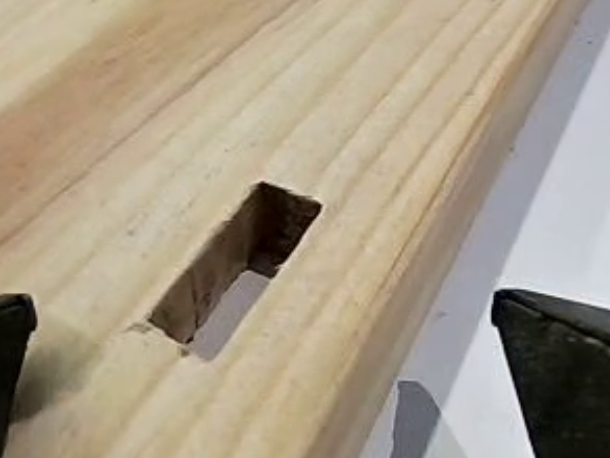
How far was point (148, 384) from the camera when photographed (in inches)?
3.61

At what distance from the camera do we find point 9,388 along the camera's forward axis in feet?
0.266

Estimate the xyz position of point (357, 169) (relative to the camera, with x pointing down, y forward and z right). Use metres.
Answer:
(-0.011, 0.122, 0.010)

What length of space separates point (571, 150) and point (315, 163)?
8.6cm

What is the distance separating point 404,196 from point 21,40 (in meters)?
0.107

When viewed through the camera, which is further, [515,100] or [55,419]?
[515,100]

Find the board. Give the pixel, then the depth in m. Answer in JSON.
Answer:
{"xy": [246, 55], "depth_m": 0.150}

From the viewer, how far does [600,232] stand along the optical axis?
0.513 ft

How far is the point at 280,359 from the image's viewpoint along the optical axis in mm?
95

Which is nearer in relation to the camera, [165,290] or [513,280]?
[165,290]

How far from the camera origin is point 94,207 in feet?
0.384

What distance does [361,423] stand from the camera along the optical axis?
0.113 metres

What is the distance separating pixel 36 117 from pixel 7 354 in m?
0.072

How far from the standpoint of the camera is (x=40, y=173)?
0.124 meters

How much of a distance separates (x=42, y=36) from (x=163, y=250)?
0.083 metres

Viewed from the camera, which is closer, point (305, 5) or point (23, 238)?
point (23, 238)

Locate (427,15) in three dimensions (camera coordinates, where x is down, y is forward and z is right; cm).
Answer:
(-5.1, 15.9, 2.9)

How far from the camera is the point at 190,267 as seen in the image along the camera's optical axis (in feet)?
0.354
